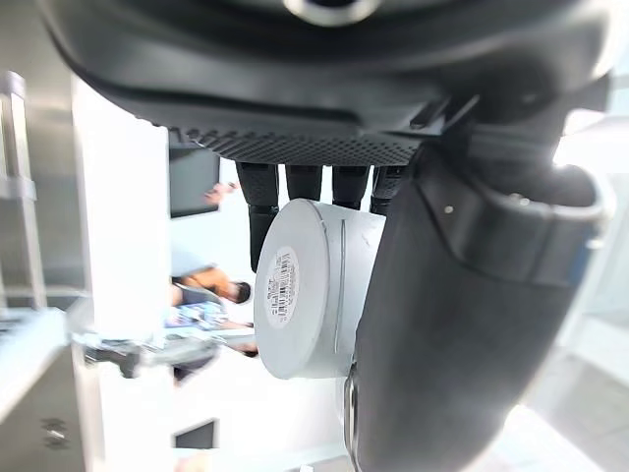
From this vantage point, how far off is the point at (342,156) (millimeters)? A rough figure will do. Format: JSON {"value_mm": 77}
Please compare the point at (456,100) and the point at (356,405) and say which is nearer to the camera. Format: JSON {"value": "point at (456,100)"}
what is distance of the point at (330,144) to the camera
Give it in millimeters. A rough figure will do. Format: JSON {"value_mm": 72}
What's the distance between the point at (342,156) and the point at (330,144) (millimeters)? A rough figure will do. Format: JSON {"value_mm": 6}
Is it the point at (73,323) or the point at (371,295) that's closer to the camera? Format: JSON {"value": "point at (371,295)"}
